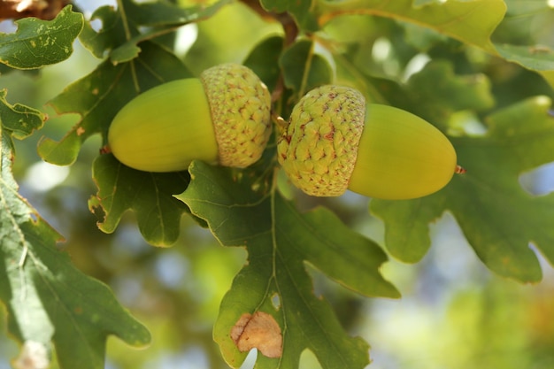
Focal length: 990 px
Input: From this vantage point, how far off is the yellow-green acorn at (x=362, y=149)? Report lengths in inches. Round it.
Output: 7 inches
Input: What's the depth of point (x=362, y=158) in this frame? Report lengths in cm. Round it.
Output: 17 centimeters
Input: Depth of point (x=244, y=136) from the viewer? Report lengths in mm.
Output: 178 millimeters
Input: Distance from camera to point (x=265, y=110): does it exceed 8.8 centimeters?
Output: yes
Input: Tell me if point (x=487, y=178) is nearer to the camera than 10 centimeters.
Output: no
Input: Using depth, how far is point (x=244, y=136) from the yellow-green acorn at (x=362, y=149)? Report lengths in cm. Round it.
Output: 2 centimeters
